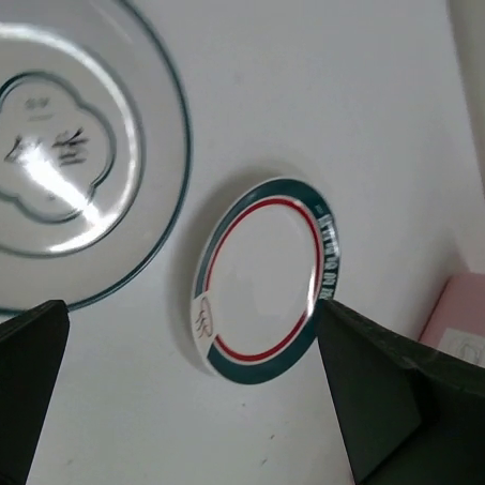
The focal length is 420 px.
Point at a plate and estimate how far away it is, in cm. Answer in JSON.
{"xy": [270, 261], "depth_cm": 35.9}
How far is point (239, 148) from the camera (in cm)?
31.5
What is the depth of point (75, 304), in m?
0.247
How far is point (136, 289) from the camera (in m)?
0.285
